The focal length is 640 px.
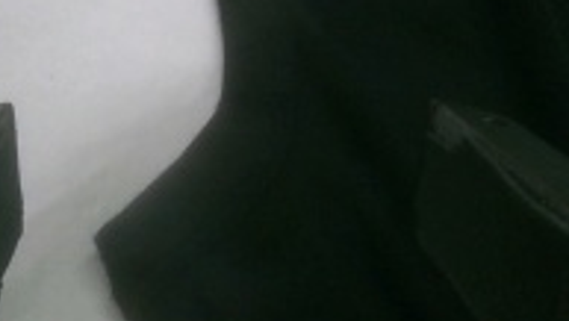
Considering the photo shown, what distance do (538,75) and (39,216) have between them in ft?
0.468

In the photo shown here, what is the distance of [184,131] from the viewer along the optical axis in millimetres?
151

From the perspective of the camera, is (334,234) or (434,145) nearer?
(434,145)

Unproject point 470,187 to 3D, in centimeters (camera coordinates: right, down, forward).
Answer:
(2.4, 0.3, 9.4)

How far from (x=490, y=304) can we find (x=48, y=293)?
8.4 centimetres

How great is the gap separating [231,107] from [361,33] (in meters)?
0.044

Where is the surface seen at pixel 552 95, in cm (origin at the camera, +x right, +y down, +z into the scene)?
(7.3, -1.9, 19.5)

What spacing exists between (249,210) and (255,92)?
0.030 m

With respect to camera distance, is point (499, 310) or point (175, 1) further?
point (175, 1)

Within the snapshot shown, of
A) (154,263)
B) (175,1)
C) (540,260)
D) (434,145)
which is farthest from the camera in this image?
(175,1)

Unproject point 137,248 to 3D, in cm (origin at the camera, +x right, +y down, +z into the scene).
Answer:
(-3.2, 1.9, 13.8)

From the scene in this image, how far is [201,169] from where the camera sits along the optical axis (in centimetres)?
15.1

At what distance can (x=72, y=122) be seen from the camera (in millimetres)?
141

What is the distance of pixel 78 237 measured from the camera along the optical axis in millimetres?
134

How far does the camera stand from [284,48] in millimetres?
168

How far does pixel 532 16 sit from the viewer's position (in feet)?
0.653

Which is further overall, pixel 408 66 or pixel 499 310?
pixel 408 66

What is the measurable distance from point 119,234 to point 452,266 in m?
0.071

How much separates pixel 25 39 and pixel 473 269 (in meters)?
0.108

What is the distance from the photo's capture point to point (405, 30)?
18.3 cm

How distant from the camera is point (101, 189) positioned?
139mm

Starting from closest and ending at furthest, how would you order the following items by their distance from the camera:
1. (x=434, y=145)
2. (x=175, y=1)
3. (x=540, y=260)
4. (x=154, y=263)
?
(x=540, y=260) → (x=434, y=145) → (x=154, y=263) → (x=175, y=1)

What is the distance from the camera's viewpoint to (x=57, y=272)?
0.130 meters
